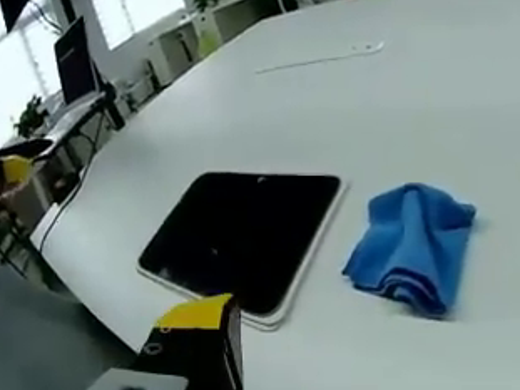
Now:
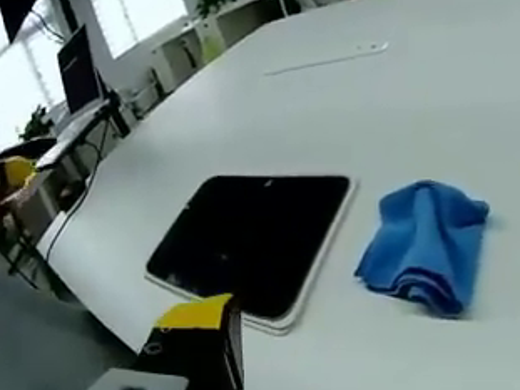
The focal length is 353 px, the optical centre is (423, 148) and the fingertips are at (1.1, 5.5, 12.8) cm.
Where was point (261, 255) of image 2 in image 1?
[252, 251]
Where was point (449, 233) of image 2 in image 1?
[435, 236]
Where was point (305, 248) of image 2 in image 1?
[294, 246]
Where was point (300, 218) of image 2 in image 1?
[290, 216]
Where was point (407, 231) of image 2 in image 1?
[394, 233]
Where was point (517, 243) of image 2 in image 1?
[505, 245]
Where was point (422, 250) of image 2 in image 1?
[408, 251]
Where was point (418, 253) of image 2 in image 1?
[405, 254]
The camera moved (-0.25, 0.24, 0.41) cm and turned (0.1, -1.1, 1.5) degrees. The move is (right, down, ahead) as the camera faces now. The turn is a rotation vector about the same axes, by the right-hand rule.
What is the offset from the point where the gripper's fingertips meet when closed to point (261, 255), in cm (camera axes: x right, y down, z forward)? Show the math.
Match in image 1: (252, 251)
Lens distortion: too large to triangulate
Estimated depth ≈ 26.7 cm
Right of the camera ≈ -13.7 cm
Down from the camera ≈ 9.1 cm
From the fingertips = (right, down, depth) - fingertips = (-13.7, 9.1, 26.7) - (1.1, 5.5, 12.8) = (-14.8, 3.6, 13.9) cm
Between the fingers? no
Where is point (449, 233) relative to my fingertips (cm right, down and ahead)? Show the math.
Match in image 1: (435, 236)
Lens distortion: small
Without the rotation = (435, 236) rotated by (-0.1, 1.1, -1.5) degrees = (444, 236)
Parallax in x = 444 - 449 = -5 px, too small to triangulate
Estimated depth ≈ 24.4 cm
Right of the camera = (x - centre x) × depth / focal length = (449 - 423) × 24.4 / 353 = 1.8 cm
Down from the camera = (y - centre y) × depth / focal length = (233 - 148) × 24.4 / 353 = 5.9 cm
From the fingertips = (right, down, depth) - fingertips = (1.8, 5.9, 24.4) - (1.1, 5.5, 12.8) = (0.7, 0.4, 11.6) cm
Between the fingers? no
